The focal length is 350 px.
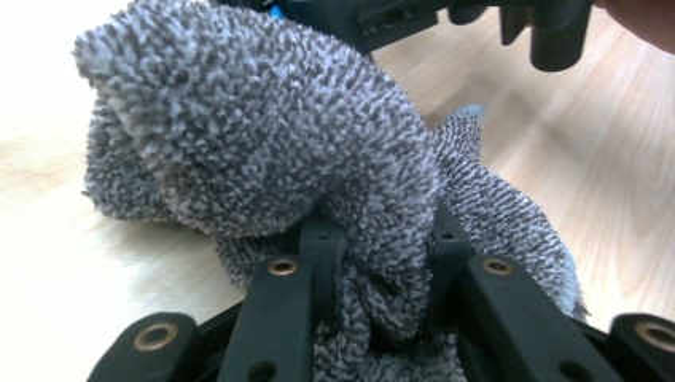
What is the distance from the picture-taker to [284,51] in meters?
0.060

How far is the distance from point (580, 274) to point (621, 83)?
19.6 cm

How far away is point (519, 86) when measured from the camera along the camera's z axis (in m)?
0.208

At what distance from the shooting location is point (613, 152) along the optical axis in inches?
8.18

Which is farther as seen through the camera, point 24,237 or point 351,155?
point 24,237

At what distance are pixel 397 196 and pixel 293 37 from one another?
1.39 inches

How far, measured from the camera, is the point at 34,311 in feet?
0.275

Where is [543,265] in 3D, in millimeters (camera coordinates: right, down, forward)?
(50, 18, 83)

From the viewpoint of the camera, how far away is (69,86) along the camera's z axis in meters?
0.115

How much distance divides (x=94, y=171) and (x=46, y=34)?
86mm

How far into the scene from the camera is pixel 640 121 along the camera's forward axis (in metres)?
0.239

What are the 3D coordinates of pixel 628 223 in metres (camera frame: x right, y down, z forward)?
(0.152, 0.017, 0.177)

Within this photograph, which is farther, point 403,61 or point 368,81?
point 403,61

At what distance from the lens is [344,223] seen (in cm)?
7.2

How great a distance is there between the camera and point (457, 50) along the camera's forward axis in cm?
20.6

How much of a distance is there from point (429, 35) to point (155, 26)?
7.21 inches

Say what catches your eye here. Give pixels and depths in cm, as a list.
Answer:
- grey terry cloth [263, 136]: 6.0 cm

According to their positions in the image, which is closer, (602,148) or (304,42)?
(304,42)
